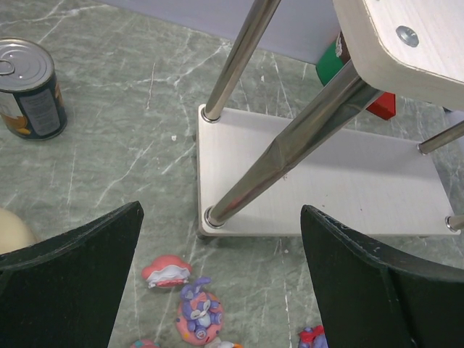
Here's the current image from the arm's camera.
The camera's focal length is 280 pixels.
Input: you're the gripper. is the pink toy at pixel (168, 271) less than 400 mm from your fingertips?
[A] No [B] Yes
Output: B
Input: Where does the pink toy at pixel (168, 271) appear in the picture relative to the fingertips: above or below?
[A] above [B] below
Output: B
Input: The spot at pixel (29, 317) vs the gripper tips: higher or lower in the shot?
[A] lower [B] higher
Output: A
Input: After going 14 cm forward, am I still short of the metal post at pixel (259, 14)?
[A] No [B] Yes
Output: B
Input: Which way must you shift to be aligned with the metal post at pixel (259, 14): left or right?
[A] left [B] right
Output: B
